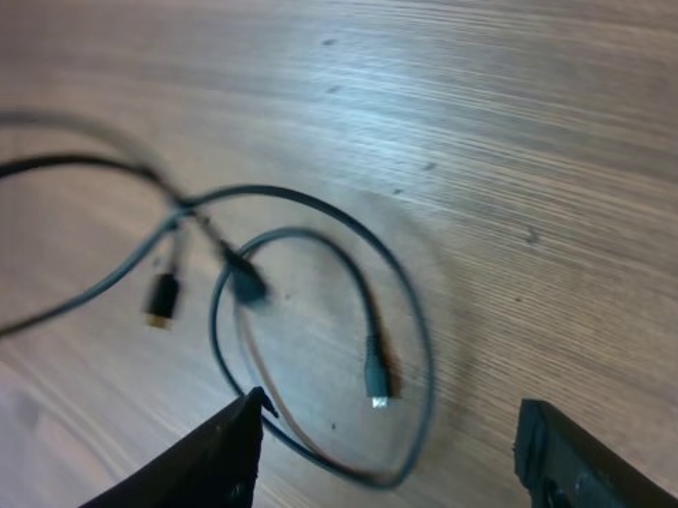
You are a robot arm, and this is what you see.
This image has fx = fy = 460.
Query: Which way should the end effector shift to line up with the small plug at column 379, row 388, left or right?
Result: left
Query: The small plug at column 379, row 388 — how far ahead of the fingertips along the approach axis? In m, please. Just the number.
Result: 0.155
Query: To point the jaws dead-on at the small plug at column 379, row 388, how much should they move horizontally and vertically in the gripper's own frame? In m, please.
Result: 0.011 left, then 0.126 down
